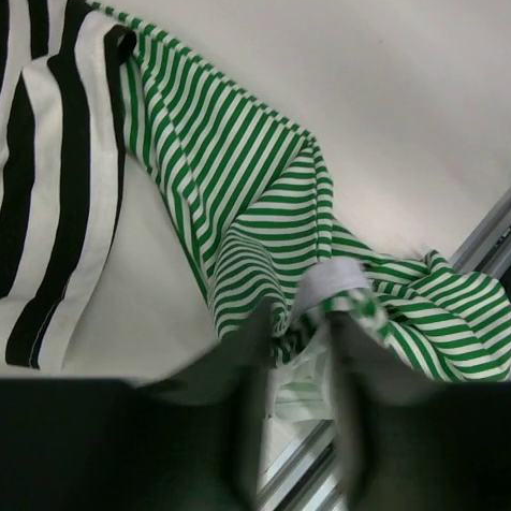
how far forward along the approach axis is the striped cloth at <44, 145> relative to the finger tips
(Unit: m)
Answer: 0.164 meters
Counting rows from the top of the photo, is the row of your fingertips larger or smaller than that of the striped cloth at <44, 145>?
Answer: larger
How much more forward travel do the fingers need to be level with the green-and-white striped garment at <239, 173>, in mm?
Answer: 164 millimeters
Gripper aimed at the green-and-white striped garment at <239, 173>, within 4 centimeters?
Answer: no
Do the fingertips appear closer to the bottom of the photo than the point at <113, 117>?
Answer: yes
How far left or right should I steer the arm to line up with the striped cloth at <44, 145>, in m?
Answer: left 0.184 meters
